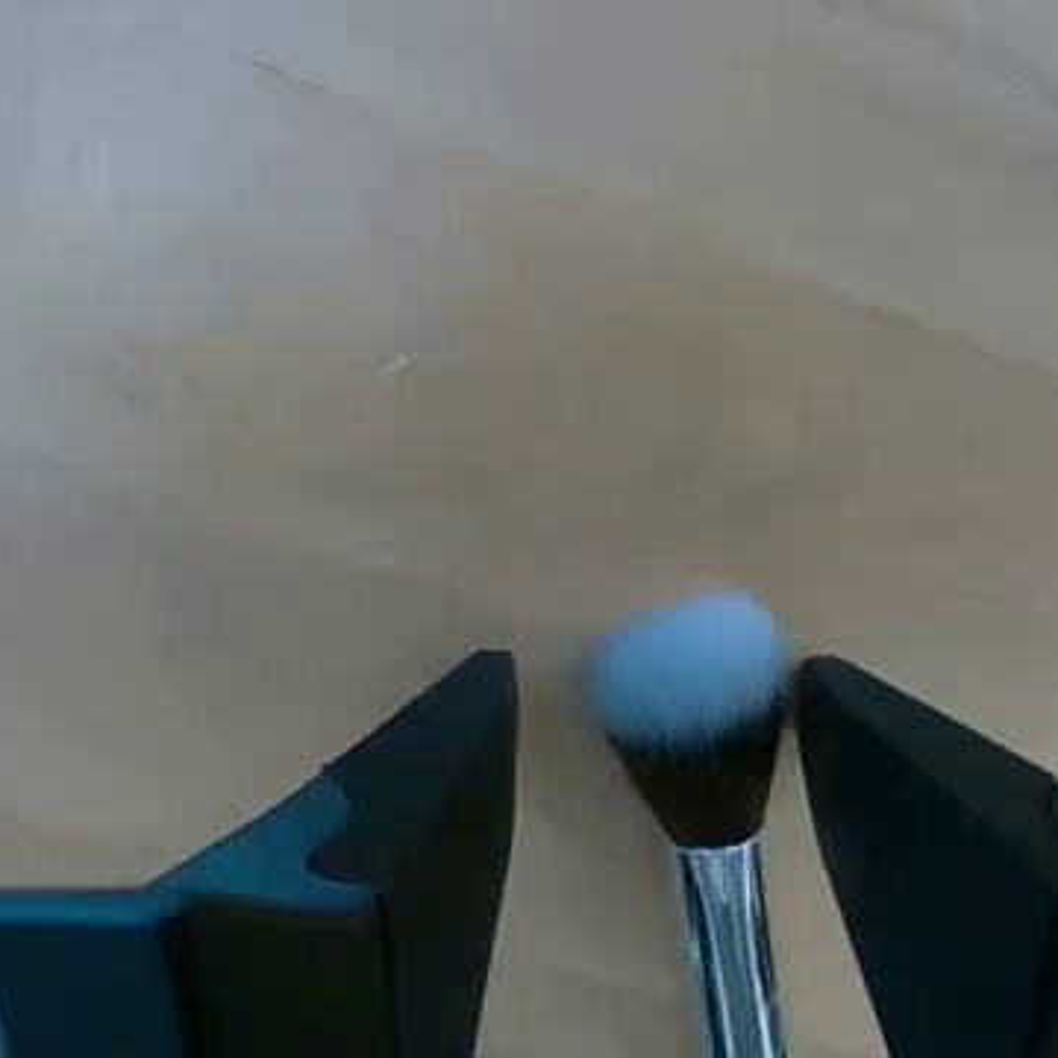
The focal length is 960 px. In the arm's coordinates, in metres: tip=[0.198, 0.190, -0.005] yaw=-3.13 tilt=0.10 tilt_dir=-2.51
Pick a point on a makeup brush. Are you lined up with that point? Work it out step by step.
Makeup brush: pixel (689, 677)
Where the gripper would land: (676, 703)
Error right in the picture ≈ 0.001 m
Error up in the picture ≈ 0.005 m
Picture right, in the arm's axes = (cos(yaw), sin(yaw)) = (cos(-3.13), sin(-3.13)) = (-1.000, -0.012)
Picture up, in the arm's axes = (-sin(yaw), cos(yaw)) = (0.012, -1.000)
Move = error right × picture right + error up × picture up = 0.001 × (-1.000, -0.012) + 0.005 × (0.012, -1.000) = (-0.001, -0.005) m
New position = tip + move = (0.198, 0.190) + (-0.001, -0.005) = (0.197, 0.185) m
Distance to move = √((-0.001)² + (-0.005)²) = 0.005 m
Lined up (within 0.02 m)? 0.005 < 0.02, so yes
